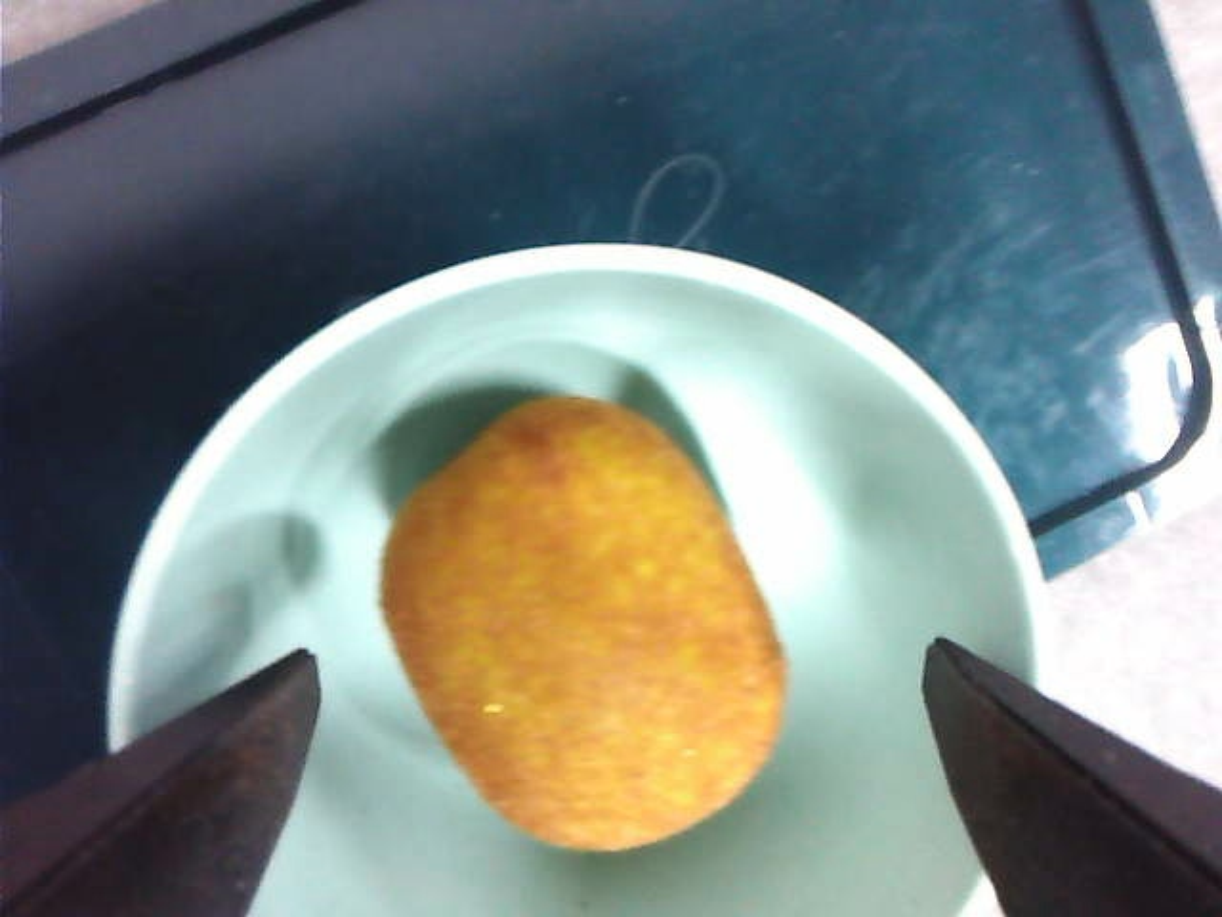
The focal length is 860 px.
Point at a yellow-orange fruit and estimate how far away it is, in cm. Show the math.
Location: (583, 619)
Edge pixels: (483, 430), (683, 830)
Size in pixels = √((683 − 483)² + (830 − 430)²) = 447 px
Physical size ≈ 6.8 cm
Distance = focal length × physical size / size in pixels = 860 × 6.8 / 447 = 13.1 cm
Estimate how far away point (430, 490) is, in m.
0.134
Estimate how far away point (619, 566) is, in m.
0.125
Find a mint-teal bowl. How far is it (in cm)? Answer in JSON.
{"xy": [898, 480], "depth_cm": 13.5}
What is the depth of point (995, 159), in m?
0.172
